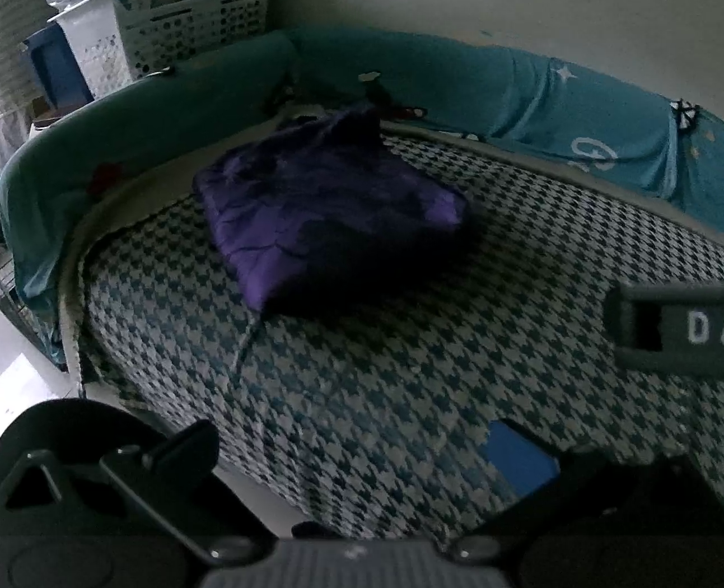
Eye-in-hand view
Which is further off, the compactly bundled purple garment at column 328, row 208 or the bed at column 400, row 388?
A) the bed
B) the compactly bundled purple garment
Answer: B
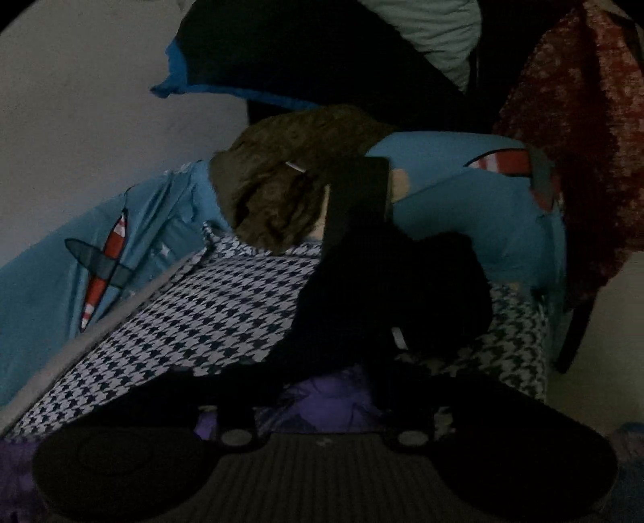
Which is further off, the black garment at column 387, row 306 or the houndstooth bed cover at column 209, row 306?
A) the houndstooth bed cover
B) the black garment
Answer: A
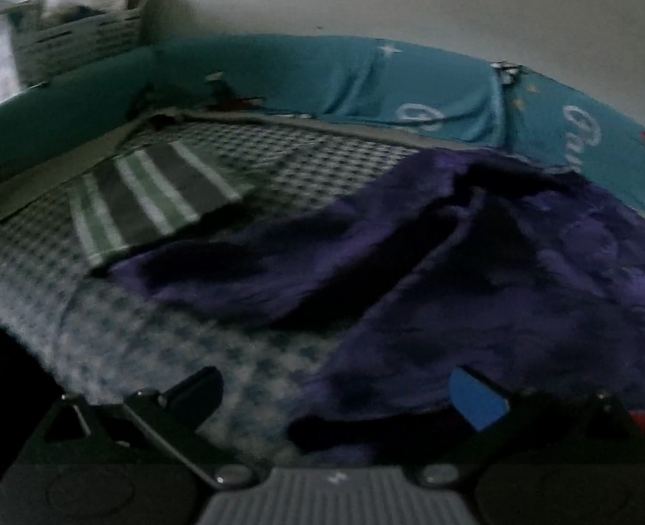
Which is further off, the spot at column 115, row 372 or the teal padded bumper at column 376, row 86?
A) the spot at column 115, row 372
B) the teal padded bumper at column 376, row 86
Answer: B
